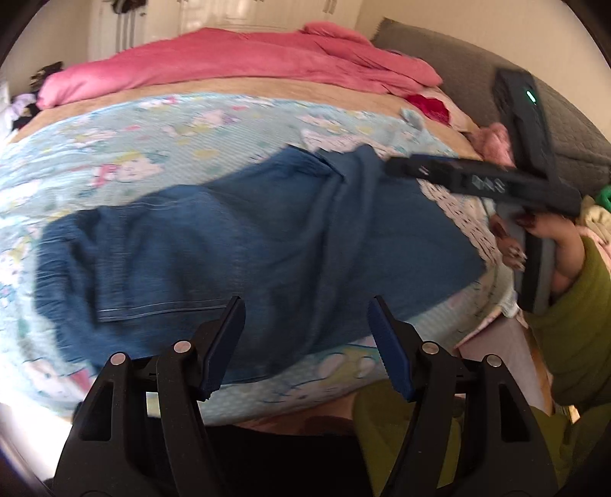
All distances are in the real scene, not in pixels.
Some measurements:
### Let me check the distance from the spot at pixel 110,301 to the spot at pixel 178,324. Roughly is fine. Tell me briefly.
That's roughly 48 millimeters.

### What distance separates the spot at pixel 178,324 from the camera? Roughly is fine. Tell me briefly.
About 122 millimeters.

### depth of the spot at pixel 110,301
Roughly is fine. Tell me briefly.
103 millimeters from the camera.

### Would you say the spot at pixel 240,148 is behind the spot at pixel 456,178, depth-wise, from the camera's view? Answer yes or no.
Yes

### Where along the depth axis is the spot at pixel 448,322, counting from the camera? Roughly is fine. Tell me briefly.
Looks like 212 millimeters.

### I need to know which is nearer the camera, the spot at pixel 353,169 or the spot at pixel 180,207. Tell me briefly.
The spot at pixel 180,207.

